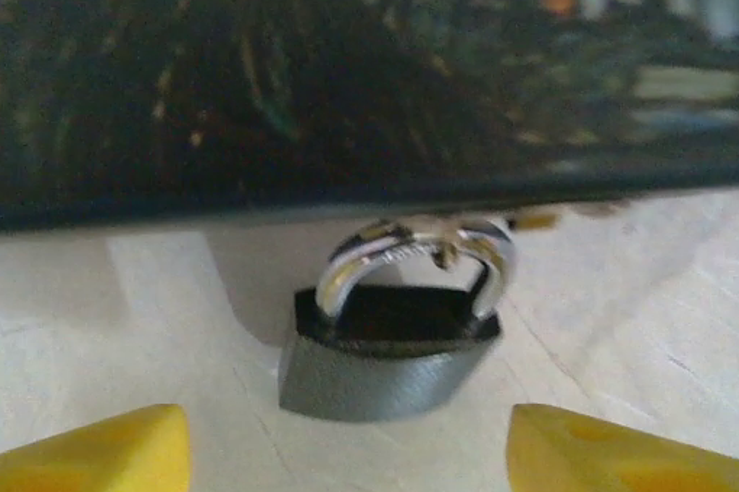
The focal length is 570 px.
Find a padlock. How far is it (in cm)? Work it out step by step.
Position in the image: (373, 352)
Edge pixels: (296, 317), (499, 323)
Apparent span = sqrt((499 - 296)^2 + (323 - 317)^2) = 203 px
Real span ≈ 3.1 cm
Distance from the camera = focal length * real span / apparent span = 570 * 3.1 / 203 = 8.7 cm
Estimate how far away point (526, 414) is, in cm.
8.6
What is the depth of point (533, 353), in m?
0.117
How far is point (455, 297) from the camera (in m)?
0.086
